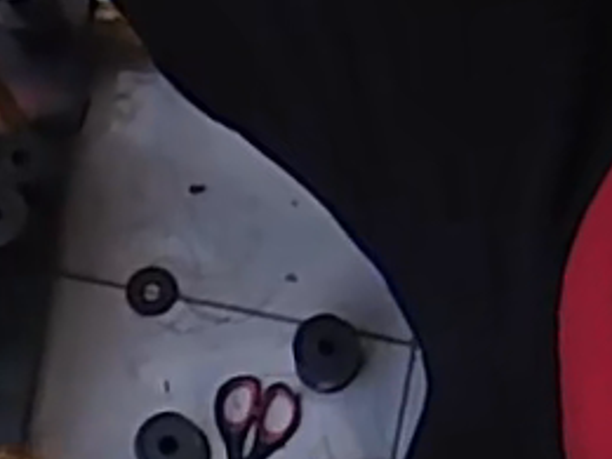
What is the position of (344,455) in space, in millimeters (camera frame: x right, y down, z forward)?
(26, 154, 937)

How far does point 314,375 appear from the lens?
0.939 metres

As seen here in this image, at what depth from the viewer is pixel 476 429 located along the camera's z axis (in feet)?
1.890

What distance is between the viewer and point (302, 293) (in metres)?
0.963

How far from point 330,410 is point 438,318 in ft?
1.116

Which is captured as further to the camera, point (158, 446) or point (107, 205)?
point (107, 205)

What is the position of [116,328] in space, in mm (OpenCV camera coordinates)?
(-133, 69, 964)

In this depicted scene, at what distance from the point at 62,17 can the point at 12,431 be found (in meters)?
0.285

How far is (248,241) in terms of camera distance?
98.0 cm

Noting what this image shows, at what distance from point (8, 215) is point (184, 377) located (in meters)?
0.172

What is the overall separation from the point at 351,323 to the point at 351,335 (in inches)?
0.59

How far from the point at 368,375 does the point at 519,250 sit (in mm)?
342

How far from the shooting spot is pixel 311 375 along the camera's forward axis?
0.937m

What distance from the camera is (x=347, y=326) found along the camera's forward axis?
0.931m

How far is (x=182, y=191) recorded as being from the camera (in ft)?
3.256

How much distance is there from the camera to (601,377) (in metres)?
0.526

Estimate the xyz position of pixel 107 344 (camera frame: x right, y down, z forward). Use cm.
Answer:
(-13.9, 8.1, 95.9)

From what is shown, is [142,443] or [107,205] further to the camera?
[107,205]

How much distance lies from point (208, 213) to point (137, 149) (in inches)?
2.81

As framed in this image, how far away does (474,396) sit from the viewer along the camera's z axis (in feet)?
1.915
